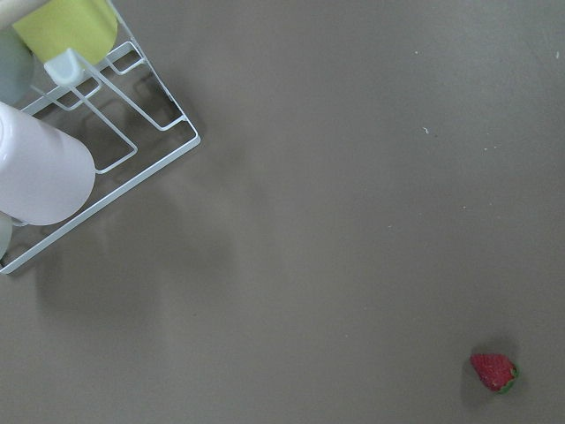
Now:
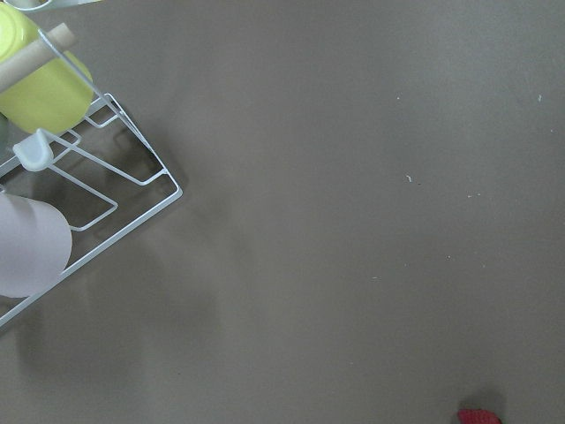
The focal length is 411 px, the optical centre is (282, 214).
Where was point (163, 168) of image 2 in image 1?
[183, 114]
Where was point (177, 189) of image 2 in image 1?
[195, 135]
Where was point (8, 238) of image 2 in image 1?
[37, 156]
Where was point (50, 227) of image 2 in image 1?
[76, 154]
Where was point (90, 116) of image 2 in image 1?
[112, 62]
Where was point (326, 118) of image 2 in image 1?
[344, 71]
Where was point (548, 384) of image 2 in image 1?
[561, 332]
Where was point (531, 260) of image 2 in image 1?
[546, 212]
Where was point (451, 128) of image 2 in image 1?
[469, 83]
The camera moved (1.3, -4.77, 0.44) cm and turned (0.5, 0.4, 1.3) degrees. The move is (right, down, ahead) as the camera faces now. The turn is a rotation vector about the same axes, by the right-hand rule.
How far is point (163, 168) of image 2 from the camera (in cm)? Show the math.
In image 1: (183, 114)
Lens distortion: small
Corrected for the turn = (183, 114) rotated by (-0.5, -0.4, -1.3) degrees = (178, 120)
Disparity in y = 120 - 168 = -48 px
Pixels from centre = 120 - 214 = -94 px
Depth = (focal length * move down - pixels from centre * move ahead) / disparity = (411 * (-4.77) - (-94) * 0.44) / (-48) = (-1960.47 - (-41.36)) / (-48) = -1919.11 / (-48) = 40.0 cm
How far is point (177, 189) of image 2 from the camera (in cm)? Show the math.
In image 1: (195, 135)
Lens distortion: small
Corrected for the turn = (195, 135) rotated by (-0.5, -0.4, -1.3) degrees = (190, 141)
Disparity in y = 141 - 189 = -48 px
Pixels from centre = 141 - 214 = -73 px
Depth = (focal length * move down - pixels from centre * move ahead) / disparity = (411 * (-4.77) - (-73) * 0.44) / (-48) = (-1960.47 - (-32.12)) / (-48) = -1928.35 / (-48) = 40.2 cm
